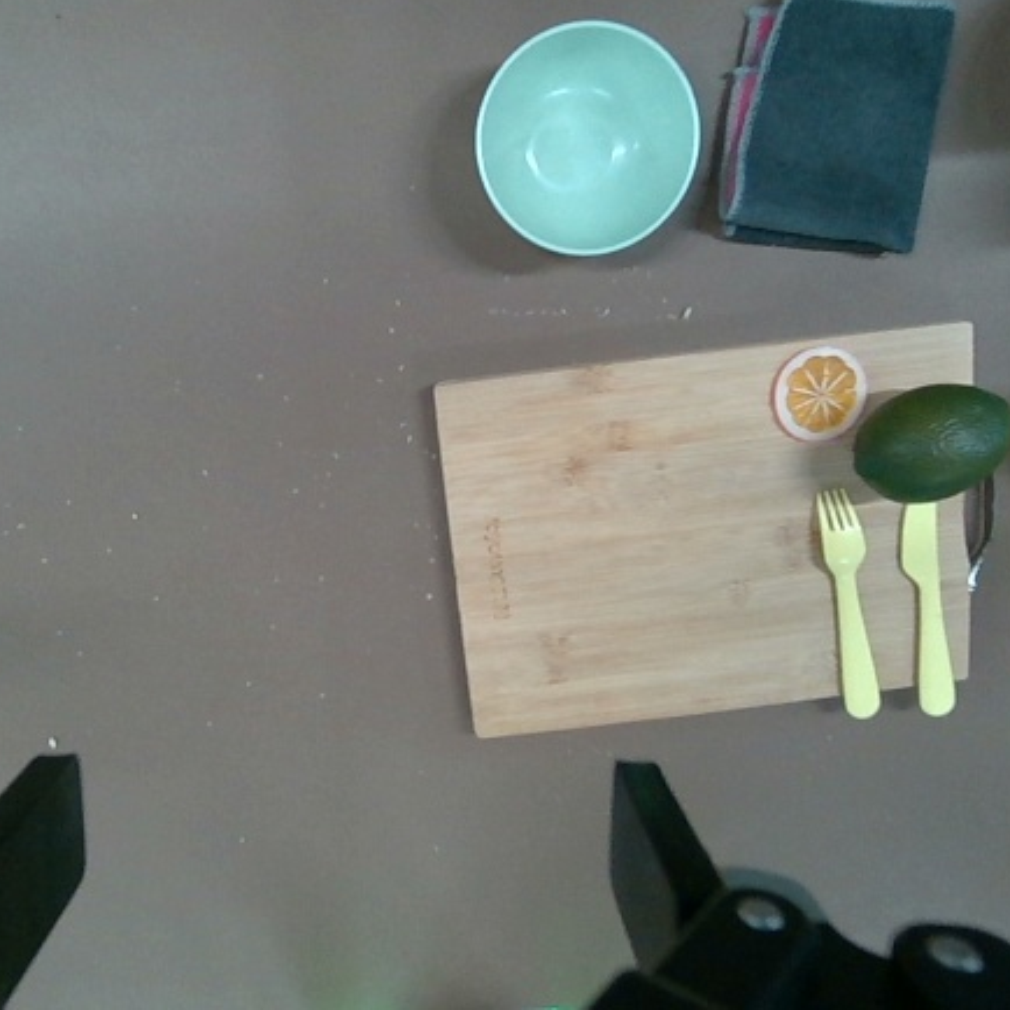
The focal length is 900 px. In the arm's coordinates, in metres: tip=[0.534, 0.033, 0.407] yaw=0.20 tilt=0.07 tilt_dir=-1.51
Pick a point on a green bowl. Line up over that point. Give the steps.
Green bowl: at (587, 124)
Where the gripper would land: (397, 429)
Error right in the picture: about 0.111 m
Error up in the picture: about 0.179 m
Picture right, in the arm's axes = (cos(yaw), sin(yaw)) = (cos(0.20), sin(0.20)) = (0.980, 0.199)
Picture up, in the arm's axes = (-sin(yaw), cos(yaw)) = (-0.199, 0.980)
Move = error right * picture right + error up * picture up = 0.111 * (0.980, 0.199) + 0.179 * (-0.199, 0.980) = (0.073, 0.198) m
Target = tip + move = (0.534, 0.033) + (0.073, 0.198) = (0.607, 0.231) m
Length of the move = sqrt(0.073^2 + 0.198^2) = 0.211 m
Lined up before moving (within 0.02 m)? 0.211 >= 0.02, so no
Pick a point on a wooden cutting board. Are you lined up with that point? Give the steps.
Wooden cutting board: at (645, 580)
Where the gripper would land: (397, 429)
Error right in the picture: about 0.156 m
Error up in the picture: about -0.096 m
Picture right, in the arm's axes = (cos(yaw), sin(yaw)) = (cos(0.20), sin(0.20)) = (0.980, 0.199)
Picture up, in the arm's axes = (-sin(yaw), cos(yaw)) = (-0.199, 0.980)
Move = error right * picture right + error up * picture up = 0.156 * (0.980, 0.199) + (-0.096) * (-0.199, 0.980) = (0.172, -0.063) m
Target = tip + move = (0.534, 0.033) + (0.172, -0.063) = (0.706, -0.030) m
Length of the move = sqrt(0.172^2 + (-0.063)^2) = 0.183 m
Lined up (within 0.02 m)? 0.183 >= 0.02, so no
